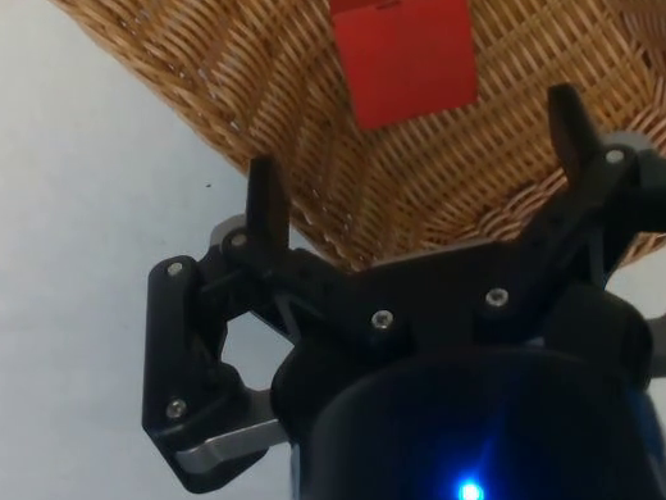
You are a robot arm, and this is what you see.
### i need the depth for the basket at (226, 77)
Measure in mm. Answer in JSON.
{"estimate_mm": 327}

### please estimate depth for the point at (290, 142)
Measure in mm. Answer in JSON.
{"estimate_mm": 348}

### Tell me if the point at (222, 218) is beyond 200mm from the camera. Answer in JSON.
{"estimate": true}

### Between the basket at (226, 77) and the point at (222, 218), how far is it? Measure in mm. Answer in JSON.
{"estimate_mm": 115}

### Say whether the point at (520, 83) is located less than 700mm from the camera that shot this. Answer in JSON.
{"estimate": true}

